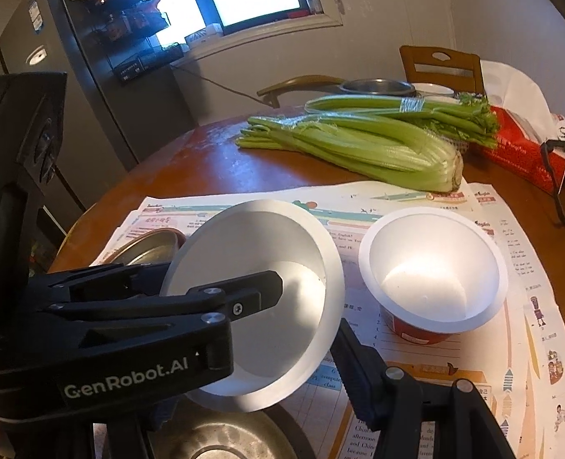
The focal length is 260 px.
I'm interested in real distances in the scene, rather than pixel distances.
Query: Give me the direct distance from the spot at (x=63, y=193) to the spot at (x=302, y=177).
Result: about 135.5 centimeters
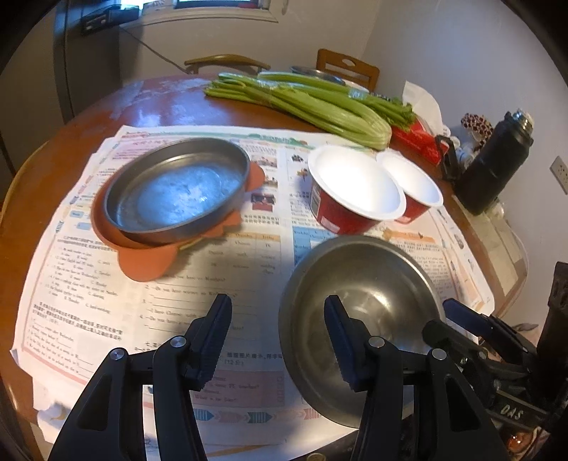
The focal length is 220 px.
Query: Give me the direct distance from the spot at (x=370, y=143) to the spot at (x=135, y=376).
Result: about 43.5 centimeters
